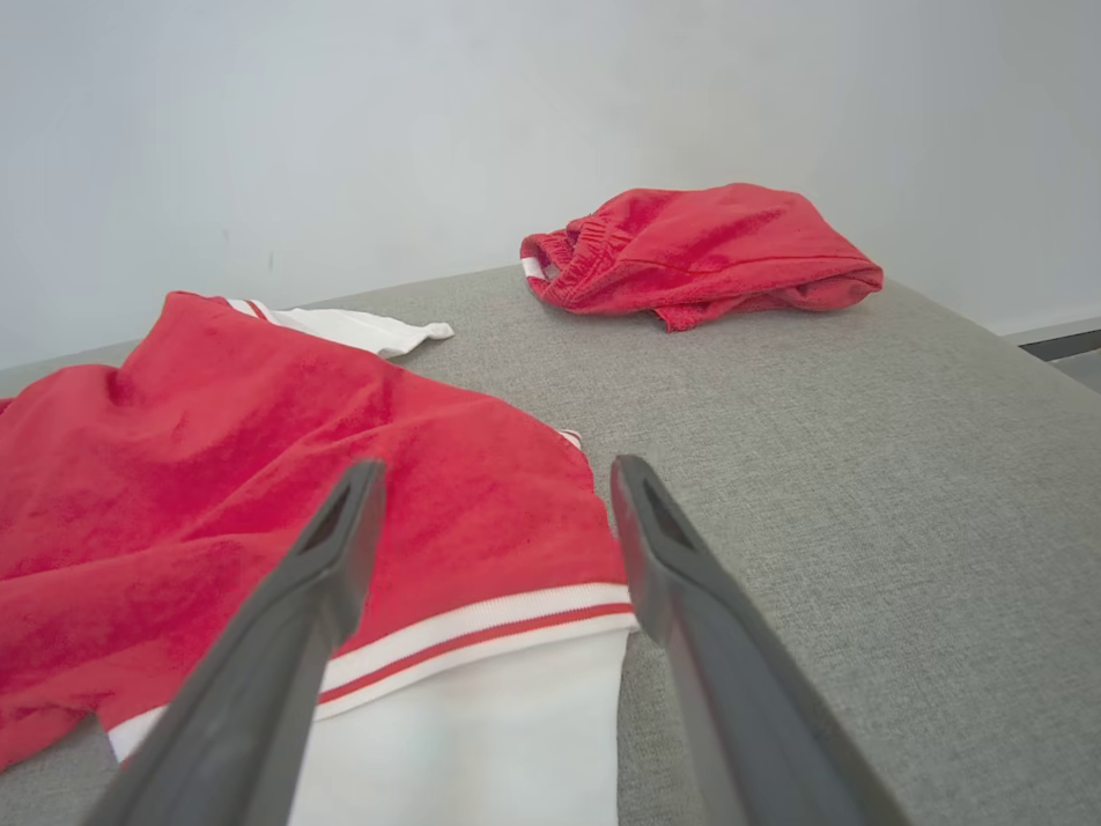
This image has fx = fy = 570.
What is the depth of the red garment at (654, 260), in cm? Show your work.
Physical size ≈ 20.2 cm
Edges: (525, 268), (856, 249)
Size in pixels = sqrt((856 - 525)^2 + (268 - 249)^2) = 332 px
Depth = focal length * physical size / size in pixels = 570 * 20.2 / 332 = 34.7 cm
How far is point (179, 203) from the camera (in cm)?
56.3
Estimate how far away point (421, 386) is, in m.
0.244
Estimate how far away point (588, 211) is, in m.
0.628
